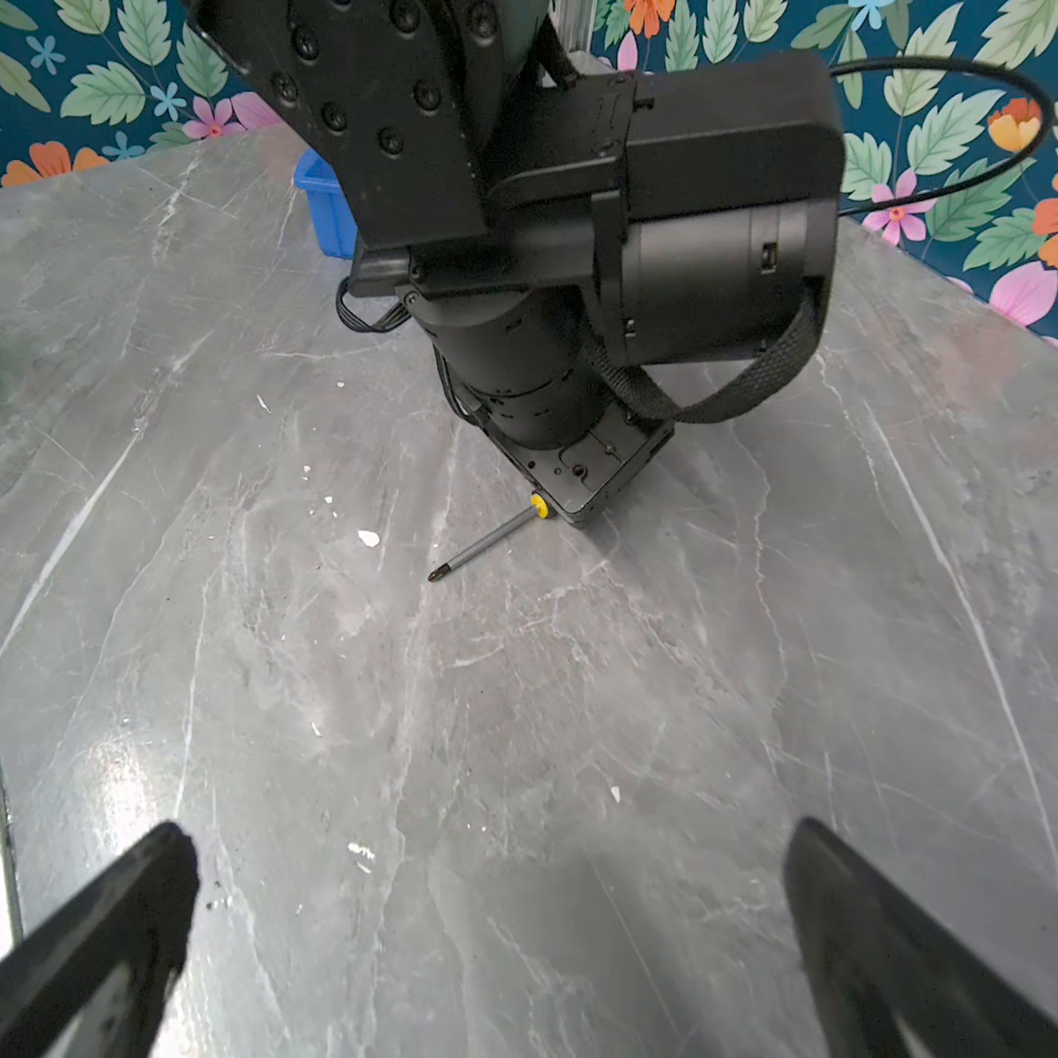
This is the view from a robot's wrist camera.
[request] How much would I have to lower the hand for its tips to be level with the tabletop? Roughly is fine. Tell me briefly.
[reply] The drop is 18 centimetres.
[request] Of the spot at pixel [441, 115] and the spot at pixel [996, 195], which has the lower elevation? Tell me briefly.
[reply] It's the spot at pixel [996, 195].
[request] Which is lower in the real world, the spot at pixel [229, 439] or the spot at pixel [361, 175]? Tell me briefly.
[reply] The spot at pixel [229, 439] is lower.
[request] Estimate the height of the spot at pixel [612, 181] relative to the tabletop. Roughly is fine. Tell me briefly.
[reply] It's 21 centimetres up.
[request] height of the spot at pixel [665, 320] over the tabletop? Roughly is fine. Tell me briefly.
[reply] Its height is 18 centimetres.
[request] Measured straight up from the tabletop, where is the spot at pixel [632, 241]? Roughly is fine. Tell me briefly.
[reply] It's 20 centimetres up.
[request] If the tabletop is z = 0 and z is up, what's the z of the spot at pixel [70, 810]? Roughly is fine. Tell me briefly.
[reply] Its height is 0 centimetres.
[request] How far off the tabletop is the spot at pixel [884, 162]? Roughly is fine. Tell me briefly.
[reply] It's 4 centimetres up.
